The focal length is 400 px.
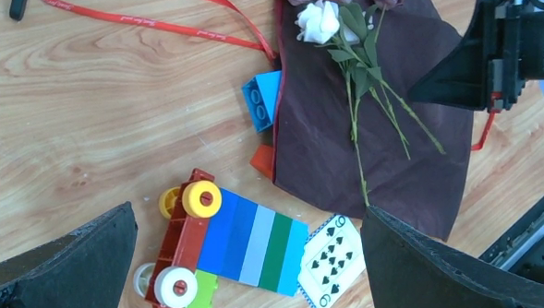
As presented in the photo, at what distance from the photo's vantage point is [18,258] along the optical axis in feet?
0.293

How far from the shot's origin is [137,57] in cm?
34.8

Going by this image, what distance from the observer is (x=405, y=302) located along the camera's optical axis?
0.107 meters

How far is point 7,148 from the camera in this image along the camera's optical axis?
28.3 centimetres

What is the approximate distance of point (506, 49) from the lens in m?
0.332

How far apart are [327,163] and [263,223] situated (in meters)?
0.107

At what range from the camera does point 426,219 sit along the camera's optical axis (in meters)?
0.450

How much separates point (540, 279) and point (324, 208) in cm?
31.8

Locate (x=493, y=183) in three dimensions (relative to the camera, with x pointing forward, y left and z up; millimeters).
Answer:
(552, -300, -41)

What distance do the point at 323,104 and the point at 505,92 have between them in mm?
159

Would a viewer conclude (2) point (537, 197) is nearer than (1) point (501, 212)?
No

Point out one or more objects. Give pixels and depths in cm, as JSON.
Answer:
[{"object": "blue block", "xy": [262, 99], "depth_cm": 36.8}]

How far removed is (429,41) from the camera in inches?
19.88

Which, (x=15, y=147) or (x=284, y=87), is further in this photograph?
(x=284, y=87)

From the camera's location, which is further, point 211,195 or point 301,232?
point 301,232

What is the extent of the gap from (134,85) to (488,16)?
29.9 cm

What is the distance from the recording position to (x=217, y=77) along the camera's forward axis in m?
0.382

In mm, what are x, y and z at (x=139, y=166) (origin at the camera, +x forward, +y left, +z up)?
(328, 110, -10)
